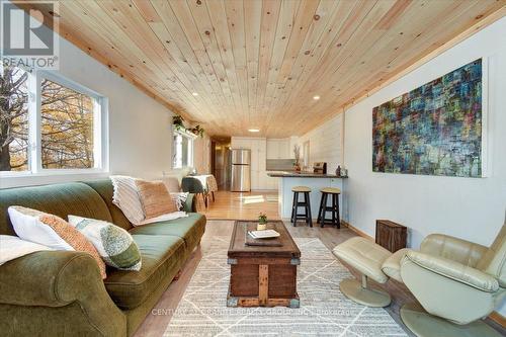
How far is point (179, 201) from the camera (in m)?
3.205
